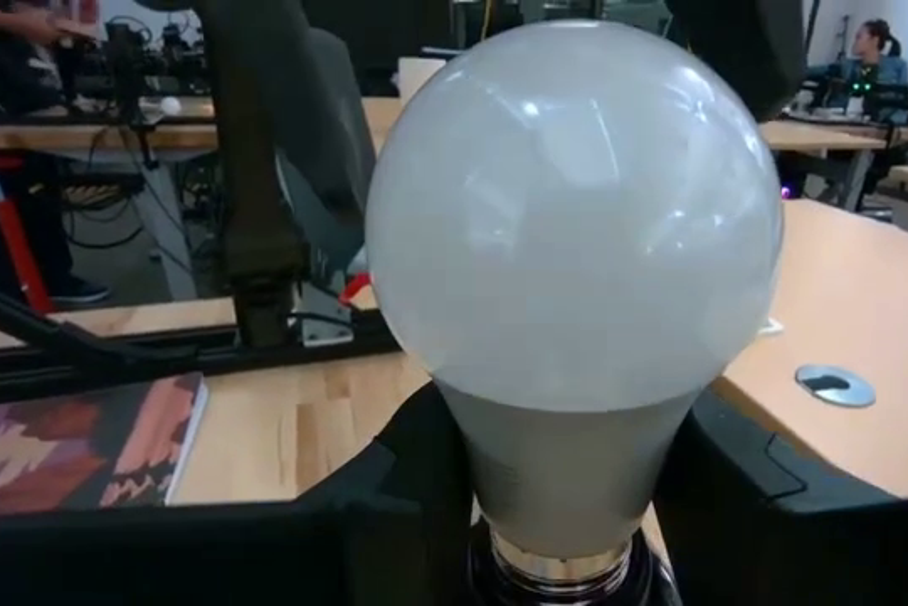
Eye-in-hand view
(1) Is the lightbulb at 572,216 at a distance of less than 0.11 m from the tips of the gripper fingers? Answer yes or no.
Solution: Yes.
